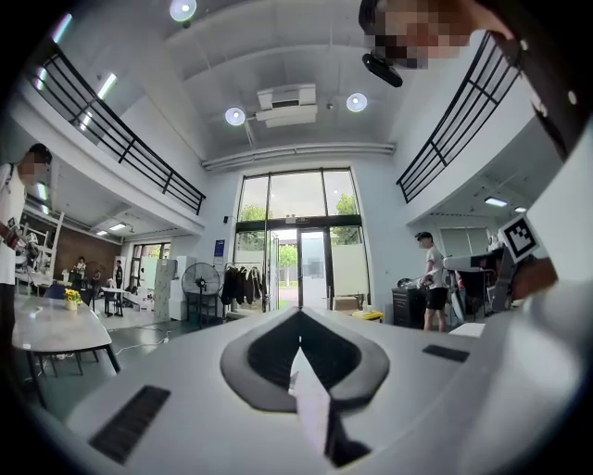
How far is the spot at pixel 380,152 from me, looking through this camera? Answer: 12.1 ft.
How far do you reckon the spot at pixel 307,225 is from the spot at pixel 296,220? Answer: 1.1 ft.
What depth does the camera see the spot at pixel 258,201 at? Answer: 13.9 ft.
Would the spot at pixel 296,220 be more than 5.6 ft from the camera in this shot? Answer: Yes.
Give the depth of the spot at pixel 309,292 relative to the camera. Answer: 11.1 ft.
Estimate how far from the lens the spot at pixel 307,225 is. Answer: 12.4 ft.
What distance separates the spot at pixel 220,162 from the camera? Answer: 13.4 ft.
